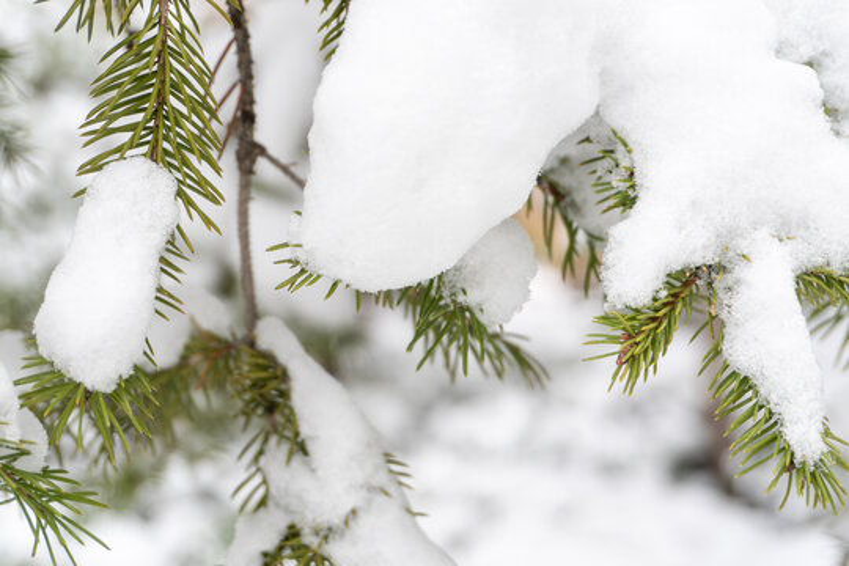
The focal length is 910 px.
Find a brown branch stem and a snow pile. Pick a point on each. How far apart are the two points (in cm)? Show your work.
Brown branch stem: pixel (280, 165), depth: about 48.1 cm
Snow pile: pixel (109, 275), depth: about 34.9 cm
Difference in the image plane: about 7.4 cm
Depth difference = 48.1 - 34.9 = 13.2 cm
Distance = sqrt(difference in the image plane^2 + depth difference^2) = sqrt(7.4^2 + 13.2^2) = 15.1 cm
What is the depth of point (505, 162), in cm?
35.3
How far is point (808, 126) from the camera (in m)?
0.357
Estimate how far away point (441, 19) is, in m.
0.345
